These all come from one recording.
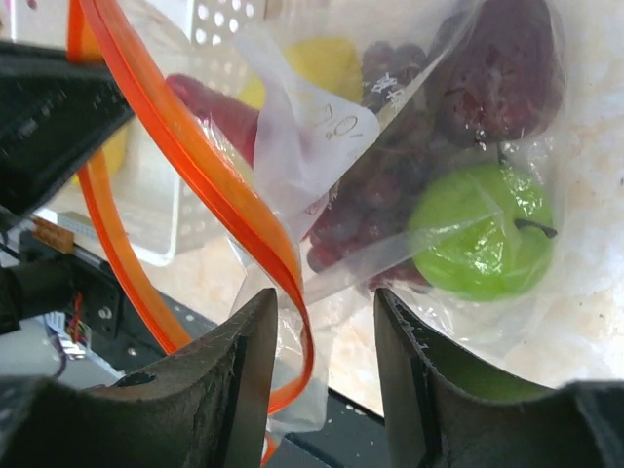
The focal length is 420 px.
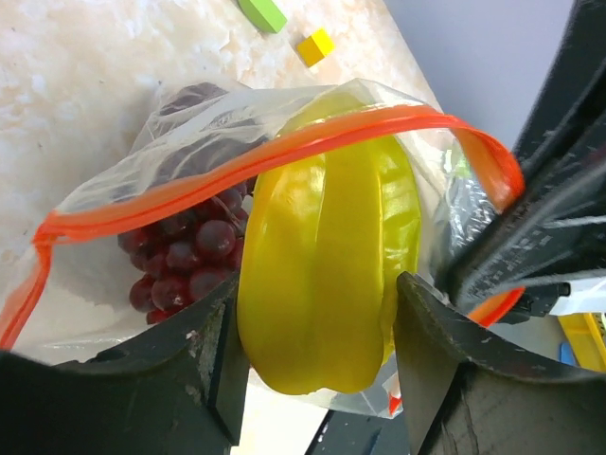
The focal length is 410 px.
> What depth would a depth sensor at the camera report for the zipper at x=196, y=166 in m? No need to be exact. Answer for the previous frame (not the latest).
Close to 0.12 meters.
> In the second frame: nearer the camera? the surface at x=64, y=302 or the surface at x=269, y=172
That would be the surface at x=269, y=172.
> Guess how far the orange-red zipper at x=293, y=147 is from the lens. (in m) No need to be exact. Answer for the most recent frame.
The orange-red zipper at x=293, y=147 sits about 0.10 meters away.
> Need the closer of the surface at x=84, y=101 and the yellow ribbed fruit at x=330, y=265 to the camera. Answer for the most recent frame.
The yellow ribbed fruit at x=330, y=265 is nearer the lens.
